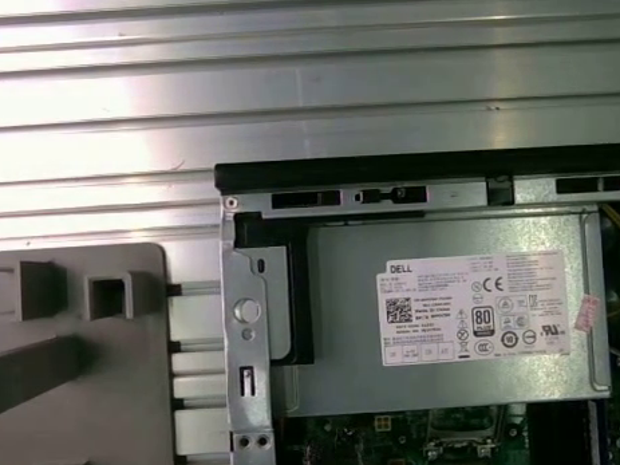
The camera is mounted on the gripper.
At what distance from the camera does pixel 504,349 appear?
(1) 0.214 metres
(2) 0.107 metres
1
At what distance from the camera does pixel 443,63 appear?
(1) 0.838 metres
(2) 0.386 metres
2
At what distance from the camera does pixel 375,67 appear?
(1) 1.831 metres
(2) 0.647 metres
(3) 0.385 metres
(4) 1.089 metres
3
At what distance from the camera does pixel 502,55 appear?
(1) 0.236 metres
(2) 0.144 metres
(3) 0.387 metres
3
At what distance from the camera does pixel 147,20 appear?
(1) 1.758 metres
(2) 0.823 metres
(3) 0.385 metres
3
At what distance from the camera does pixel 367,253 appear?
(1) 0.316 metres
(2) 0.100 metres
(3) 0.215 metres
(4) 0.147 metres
3
